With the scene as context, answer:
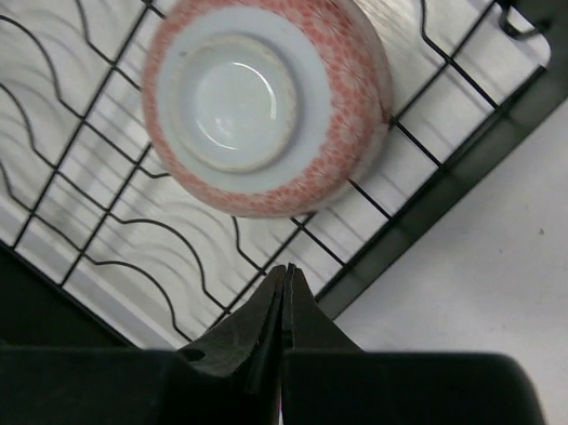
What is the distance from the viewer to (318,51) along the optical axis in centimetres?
15.5

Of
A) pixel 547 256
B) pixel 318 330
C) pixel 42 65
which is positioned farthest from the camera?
pixel 42 65

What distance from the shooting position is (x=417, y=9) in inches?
8.13

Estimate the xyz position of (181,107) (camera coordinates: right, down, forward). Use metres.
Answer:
(-0.038, -0.039, 0.160)

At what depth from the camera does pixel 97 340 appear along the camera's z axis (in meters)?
0.266

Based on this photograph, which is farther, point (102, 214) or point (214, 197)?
point (102, 214)

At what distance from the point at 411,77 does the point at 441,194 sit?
0.227 feet

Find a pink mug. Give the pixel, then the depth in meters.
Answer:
[266, 91], 0.152 meters

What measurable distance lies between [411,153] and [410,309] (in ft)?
0.313

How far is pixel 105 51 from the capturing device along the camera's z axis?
0.807ft

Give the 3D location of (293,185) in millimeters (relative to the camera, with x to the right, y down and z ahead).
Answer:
(4, -11, 172)

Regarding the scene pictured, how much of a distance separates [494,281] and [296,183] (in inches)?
5.66

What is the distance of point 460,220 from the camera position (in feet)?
0.762

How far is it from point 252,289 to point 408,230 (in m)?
0.119

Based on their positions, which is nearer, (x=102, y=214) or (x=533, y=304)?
(x=533, y=304)

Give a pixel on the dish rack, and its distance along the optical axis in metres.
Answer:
[454, 185], 0.174 metres

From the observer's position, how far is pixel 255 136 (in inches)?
6.18

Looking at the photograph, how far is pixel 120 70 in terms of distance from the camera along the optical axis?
245 millimetres

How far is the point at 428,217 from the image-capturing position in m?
0.173
